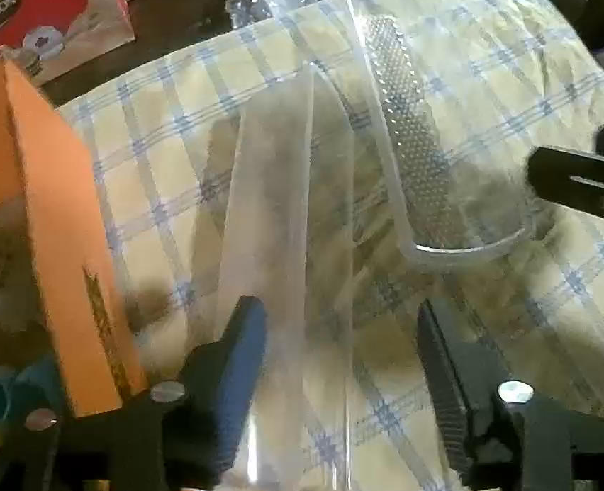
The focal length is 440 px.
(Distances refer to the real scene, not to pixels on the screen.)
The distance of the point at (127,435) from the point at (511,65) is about 31.2 centimeters.
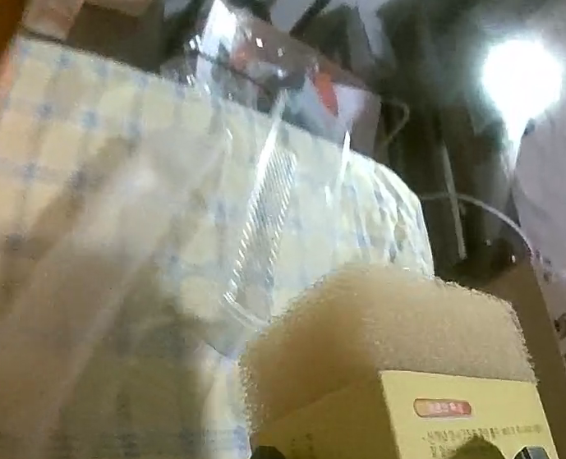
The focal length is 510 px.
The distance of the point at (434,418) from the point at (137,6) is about 70.6 centimeters.
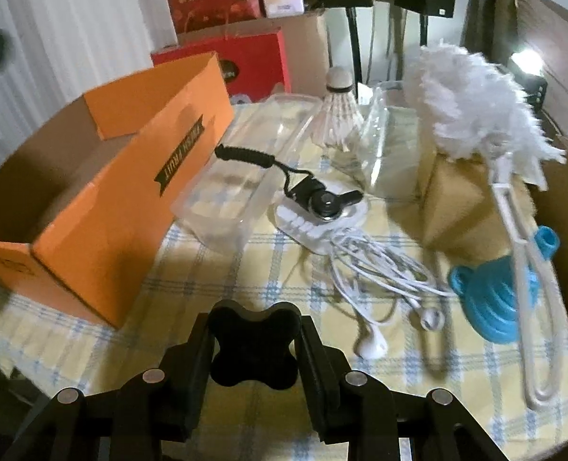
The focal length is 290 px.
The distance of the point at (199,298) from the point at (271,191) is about 11.8 centimeters.
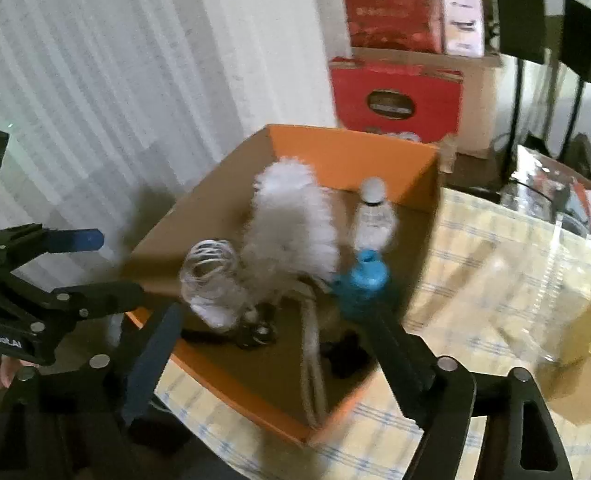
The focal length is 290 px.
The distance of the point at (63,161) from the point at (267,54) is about 36.2 centimeters.
